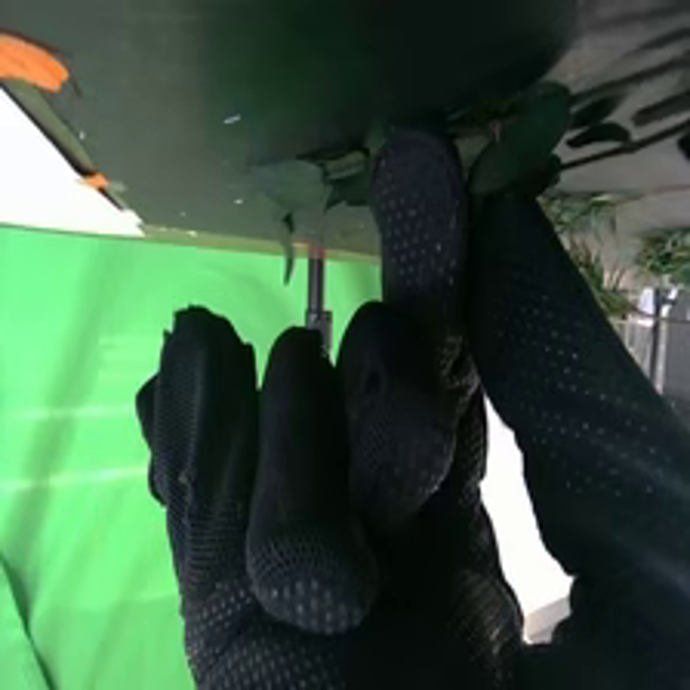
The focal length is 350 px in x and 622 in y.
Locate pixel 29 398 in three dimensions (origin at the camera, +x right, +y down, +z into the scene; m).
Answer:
(-0.929, 0.092, 1.004)

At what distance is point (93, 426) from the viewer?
1.056 m

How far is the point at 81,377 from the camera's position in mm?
1044

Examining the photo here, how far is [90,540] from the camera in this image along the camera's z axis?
105.4cm

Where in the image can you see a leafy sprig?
(525,143)

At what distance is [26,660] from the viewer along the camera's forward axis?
1011mm

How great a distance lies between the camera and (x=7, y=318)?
38.70 inches

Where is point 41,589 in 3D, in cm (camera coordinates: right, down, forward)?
(-90.4, 41.0, 101.8)

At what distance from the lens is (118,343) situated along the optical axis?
3.516 ft

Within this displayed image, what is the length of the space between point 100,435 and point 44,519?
192mm

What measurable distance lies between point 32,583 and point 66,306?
465 mm

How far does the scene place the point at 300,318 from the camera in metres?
1.272

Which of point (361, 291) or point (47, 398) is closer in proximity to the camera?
point (47, 398)

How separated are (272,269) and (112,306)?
1.622 ft

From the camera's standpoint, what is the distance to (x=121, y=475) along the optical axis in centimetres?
107.8

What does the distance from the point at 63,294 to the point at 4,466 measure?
12.33 inches
